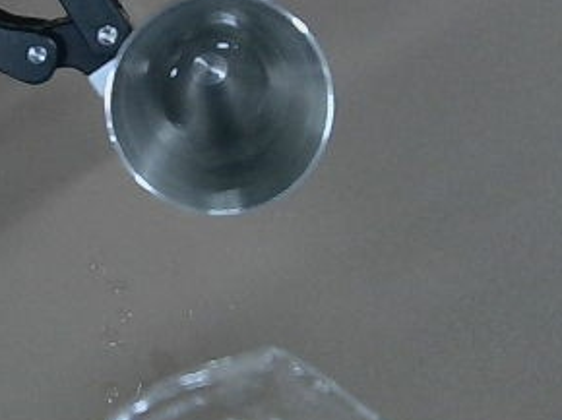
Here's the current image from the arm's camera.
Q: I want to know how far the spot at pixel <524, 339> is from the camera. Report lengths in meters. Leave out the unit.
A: 0.357
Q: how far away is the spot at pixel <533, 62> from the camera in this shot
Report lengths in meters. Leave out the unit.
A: 0.374
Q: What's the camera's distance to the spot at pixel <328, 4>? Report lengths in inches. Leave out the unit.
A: 14.9
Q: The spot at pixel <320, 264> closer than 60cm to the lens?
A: yes
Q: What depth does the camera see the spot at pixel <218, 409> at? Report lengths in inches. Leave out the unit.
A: 13.8
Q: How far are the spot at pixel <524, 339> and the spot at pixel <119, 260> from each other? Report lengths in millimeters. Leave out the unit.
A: 156
